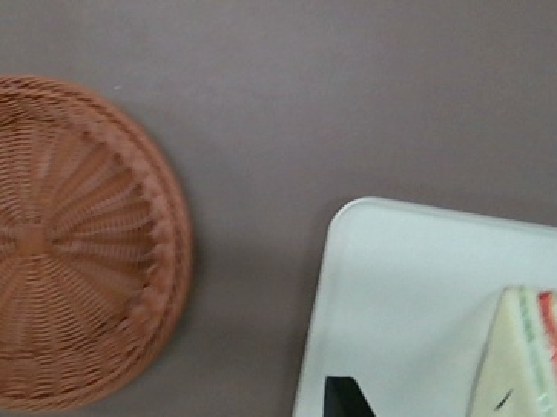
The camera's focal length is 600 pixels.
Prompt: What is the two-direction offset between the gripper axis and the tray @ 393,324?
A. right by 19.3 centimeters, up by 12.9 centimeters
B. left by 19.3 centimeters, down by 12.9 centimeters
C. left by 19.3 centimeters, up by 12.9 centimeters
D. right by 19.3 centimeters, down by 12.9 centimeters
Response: D. right by 19.3 centimeters, down by 12.9 centimeters

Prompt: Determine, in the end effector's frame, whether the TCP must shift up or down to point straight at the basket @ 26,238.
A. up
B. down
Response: B. down

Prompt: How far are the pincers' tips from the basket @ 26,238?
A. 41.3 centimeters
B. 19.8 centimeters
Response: A. 41.3 centimeters

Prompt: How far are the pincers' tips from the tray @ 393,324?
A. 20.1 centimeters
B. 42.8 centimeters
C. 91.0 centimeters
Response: B. 42.8 centimeters

